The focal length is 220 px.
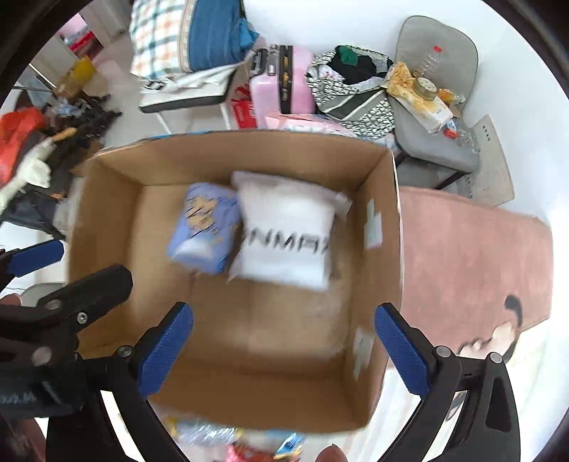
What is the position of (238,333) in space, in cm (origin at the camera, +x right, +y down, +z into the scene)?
(-5.2, 10.8, 23.7)

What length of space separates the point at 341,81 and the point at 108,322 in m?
0.927

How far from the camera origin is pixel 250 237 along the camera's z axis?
0.194 m

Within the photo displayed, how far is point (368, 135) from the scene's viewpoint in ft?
2.234

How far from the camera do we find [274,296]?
24.2cm

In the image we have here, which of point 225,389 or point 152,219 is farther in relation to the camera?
point 152,219

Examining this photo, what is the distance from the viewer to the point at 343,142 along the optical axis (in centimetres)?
16.7

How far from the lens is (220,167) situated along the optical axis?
8.99 inches

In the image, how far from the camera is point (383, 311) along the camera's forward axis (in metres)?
0.095

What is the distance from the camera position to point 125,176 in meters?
0.246

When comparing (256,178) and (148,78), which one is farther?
(148,78)

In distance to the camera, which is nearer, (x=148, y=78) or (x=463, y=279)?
(x=463, y=279)

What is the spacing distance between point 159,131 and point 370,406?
1.564 metres

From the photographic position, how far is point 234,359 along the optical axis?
0.231m

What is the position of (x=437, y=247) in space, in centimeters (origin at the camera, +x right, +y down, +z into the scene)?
(21.3, 0.9, 25.1)

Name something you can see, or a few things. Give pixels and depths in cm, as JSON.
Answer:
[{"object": "pink tabletop", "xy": [462, 256], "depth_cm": 24.7}, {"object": "white pack", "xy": [287, 231], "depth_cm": 19.3}, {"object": "blue pack", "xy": [203, 227], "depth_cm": 23.1}]

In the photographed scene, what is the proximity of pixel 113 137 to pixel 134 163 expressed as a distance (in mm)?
1624

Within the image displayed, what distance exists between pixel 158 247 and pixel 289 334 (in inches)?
7.77
